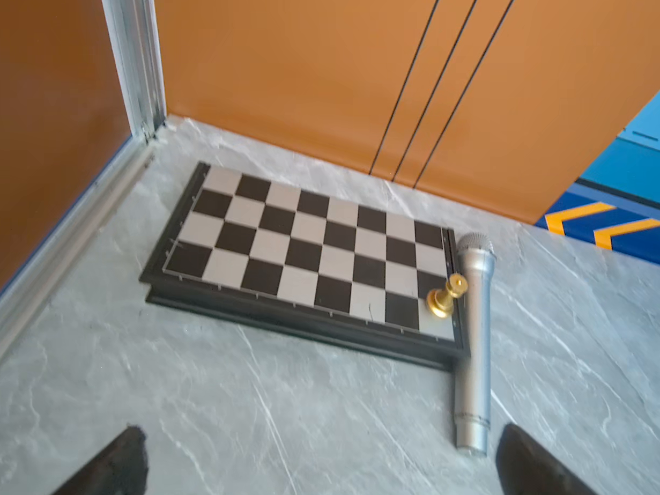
Prompt: In a selfie-style mirrored version of this photo, is the silver cylindrical microphone on the right side?
Response: no

Prompt: If I slice the image with a vertical cut through the gripper, which piece, right or left, would not contain the silver cylindrical microphone?
Response: left

